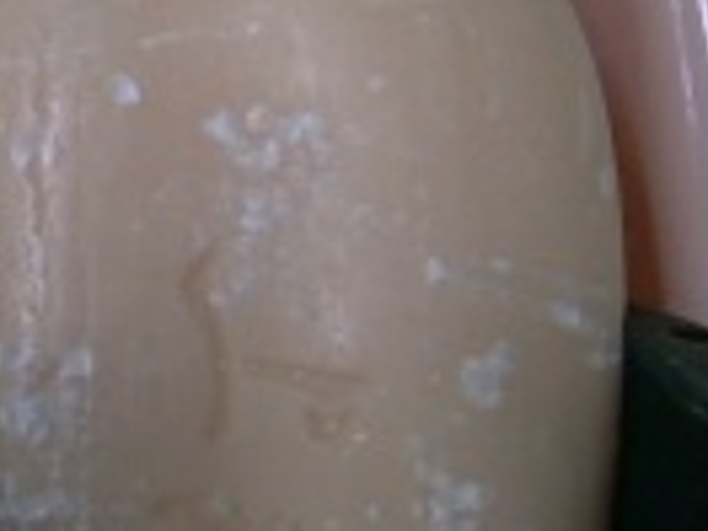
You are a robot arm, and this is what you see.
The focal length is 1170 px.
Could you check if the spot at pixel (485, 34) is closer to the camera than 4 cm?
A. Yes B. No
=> B.
